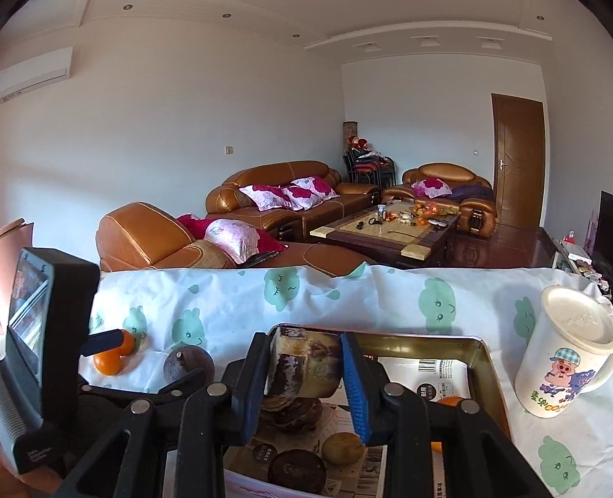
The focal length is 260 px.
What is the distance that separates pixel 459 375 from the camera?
0.636 ft

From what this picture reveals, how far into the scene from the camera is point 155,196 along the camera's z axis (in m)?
2.117

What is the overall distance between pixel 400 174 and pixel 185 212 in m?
3.338

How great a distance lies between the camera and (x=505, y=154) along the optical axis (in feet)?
9.508

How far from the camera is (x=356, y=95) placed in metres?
3.994

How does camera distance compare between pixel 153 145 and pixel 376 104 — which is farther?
pixel 376 104

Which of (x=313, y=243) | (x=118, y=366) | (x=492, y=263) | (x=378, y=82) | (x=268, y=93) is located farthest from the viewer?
(x=378, y=82)

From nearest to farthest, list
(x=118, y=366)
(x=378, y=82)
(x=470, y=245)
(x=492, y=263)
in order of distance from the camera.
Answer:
(x=118, y=366)
(x=492, y=263)
(x=470, y=245)
(x=378, y=82)

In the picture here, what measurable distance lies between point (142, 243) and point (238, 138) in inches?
83.67

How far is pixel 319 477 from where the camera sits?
4.52 inches

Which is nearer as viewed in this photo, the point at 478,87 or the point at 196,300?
the point at 196,300

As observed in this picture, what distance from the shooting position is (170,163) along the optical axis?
2174 mm

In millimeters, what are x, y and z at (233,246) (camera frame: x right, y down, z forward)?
(-368, -17, 1283)

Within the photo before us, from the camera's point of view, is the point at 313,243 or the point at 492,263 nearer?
the point at 313,243

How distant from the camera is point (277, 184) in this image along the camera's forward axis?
9.399ft

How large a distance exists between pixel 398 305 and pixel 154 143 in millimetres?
2546

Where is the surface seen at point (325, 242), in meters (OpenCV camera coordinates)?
(0.119, -0.044, 1.642)

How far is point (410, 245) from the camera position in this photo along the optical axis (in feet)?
4.559

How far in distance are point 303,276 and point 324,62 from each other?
4653 millimetres

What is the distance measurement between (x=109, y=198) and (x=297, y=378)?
243.7cm

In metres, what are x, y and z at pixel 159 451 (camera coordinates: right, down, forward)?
(-0.044, 0.059, 0.050)

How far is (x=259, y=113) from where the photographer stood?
113.23 inches

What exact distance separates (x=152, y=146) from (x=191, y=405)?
102.15 inches
